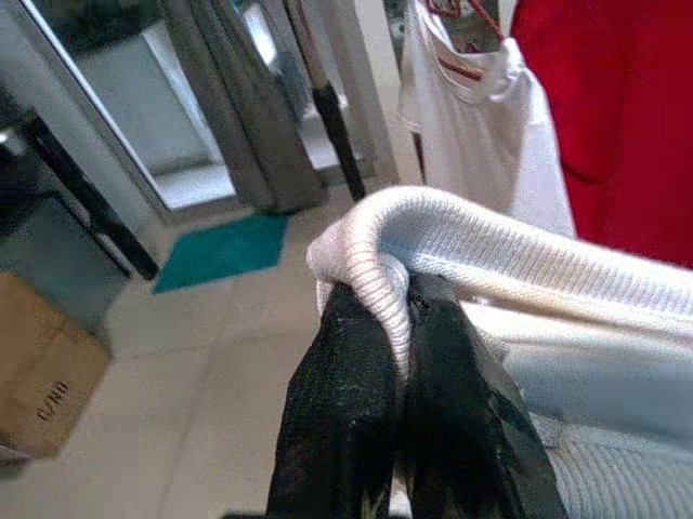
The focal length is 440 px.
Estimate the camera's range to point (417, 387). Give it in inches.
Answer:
2.5
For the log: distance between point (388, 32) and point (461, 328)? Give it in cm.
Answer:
104.3
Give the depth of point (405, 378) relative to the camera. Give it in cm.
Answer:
6.7
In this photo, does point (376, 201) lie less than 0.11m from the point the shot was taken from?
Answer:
Yes
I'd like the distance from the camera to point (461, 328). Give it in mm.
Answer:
68
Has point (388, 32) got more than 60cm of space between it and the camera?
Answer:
Yes
